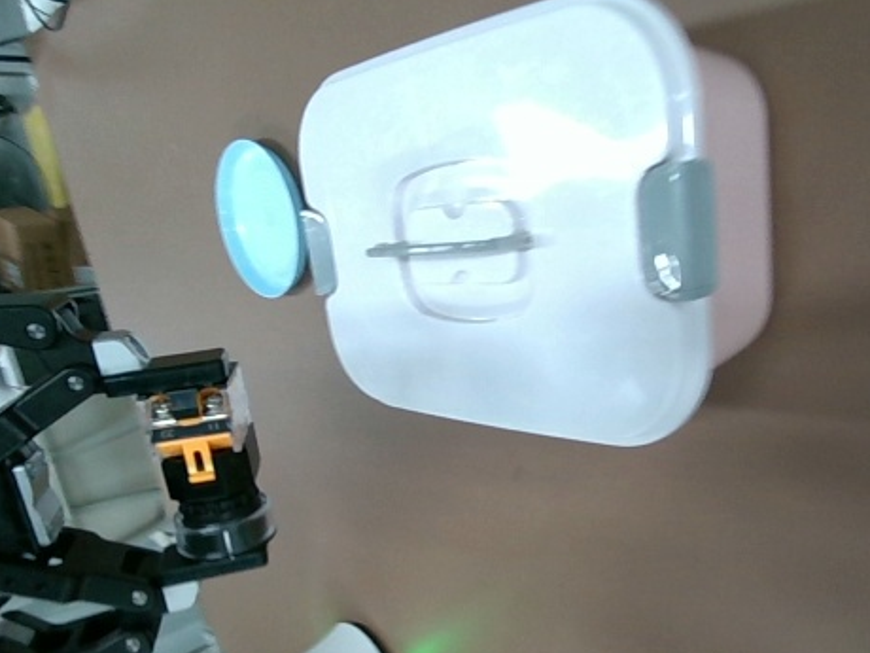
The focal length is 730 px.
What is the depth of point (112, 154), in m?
1.171
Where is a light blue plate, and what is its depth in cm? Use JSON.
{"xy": [260, 203], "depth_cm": 87.7}
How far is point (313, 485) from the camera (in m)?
1.020
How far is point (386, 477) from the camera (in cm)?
88.7
